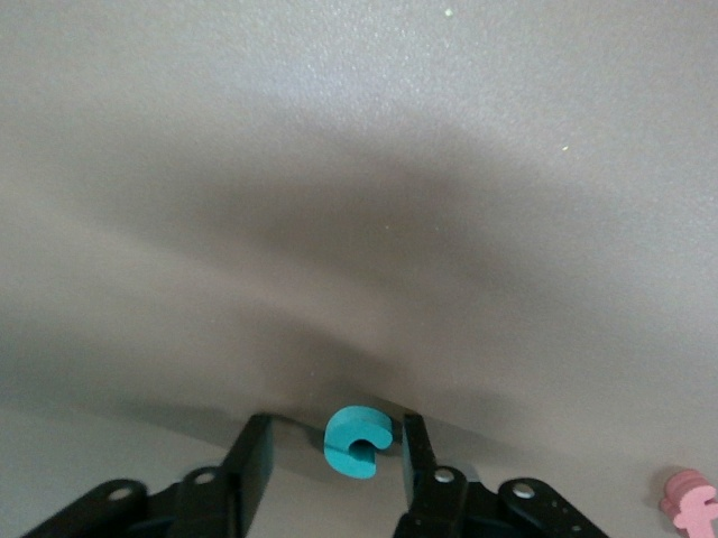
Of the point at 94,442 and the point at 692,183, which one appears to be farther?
the point at 94,442

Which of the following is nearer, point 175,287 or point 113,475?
point 175,287

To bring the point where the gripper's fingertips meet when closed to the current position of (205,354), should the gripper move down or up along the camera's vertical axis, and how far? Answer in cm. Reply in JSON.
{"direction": "up", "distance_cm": 3.5}

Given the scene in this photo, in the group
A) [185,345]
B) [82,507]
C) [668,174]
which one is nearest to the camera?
[82,507]

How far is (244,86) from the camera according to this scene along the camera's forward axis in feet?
0.389

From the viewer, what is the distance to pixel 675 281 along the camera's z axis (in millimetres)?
134

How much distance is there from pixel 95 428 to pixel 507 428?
0.487ft

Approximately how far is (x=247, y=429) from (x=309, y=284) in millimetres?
55

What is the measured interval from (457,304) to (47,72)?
0.442 feet

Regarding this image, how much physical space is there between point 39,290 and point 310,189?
0.313 feet

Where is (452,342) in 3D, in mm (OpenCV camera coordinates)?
(29, 22, 142)

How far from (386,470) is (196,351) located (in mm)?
81

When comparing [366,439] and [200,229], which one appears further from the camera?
[366,439]

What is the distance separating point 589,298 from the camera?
0.447ft

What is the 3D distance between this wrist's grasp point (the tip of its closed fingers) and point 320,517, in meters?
0.033

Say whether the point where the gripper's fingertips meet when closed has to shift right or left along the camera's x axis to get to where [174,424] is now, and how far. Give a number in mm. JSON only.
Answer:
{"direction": "left", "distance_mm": 57}

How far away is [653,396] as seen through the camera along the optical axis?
0.147 meters

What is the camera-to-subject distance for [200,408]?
0.153 m

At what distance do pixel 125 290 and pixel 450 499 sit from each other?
115 millimetres

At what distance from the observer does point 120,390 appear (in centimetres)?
15.1

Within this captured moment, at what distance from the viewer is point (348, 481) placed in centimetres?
16.2

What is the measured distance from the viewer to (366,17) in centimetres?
11.2

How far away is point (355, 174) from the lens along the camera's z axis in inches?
4.94

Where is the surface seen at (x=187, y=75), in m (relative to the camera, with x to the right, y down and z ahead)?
(-0.048, -0.054, 0.118)

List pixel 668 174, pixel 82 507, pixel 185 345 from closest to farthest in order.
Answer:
1. pixel 82 507
2. pixel 668 174
3. pixel 185 345

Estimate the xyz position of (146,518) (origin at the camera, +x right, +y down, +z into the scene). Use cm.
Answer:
(-5.3, 6.0, 10.5)

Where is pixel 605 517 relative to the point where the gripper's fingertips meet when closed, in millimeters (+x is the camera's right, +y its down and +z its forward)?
(103, 31, 1)
